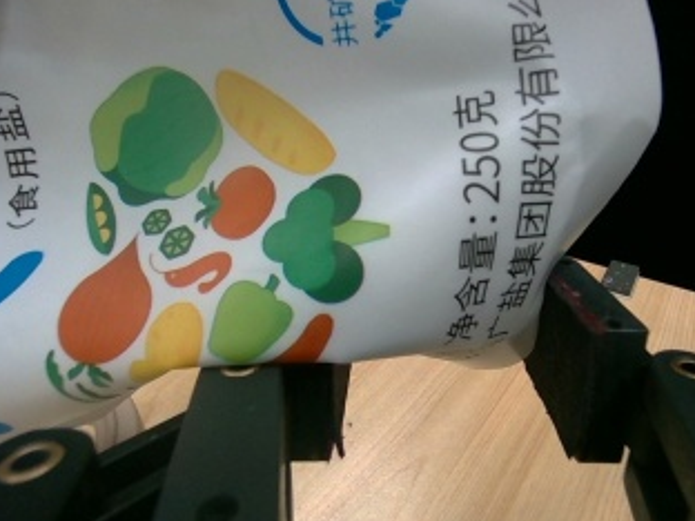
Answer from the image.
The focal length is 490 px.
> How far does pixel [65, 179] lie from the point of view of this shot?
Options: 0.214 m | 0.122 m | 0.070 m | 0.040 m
0.070 m
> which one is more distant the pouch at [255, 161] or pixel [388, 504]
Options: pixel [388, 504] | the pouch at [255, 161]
pixel [388, 504]
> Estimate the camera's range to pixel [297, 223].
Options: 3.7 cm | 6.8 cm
6.8 cm
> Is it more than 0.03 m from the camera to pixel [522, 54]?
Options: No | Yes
Yes
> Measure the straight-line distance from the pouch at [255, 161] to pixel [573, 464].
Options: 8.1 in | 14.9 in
8.1 in
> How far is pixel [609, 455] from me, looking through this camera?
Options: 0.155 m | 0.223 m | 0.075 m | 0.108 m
0.075 m
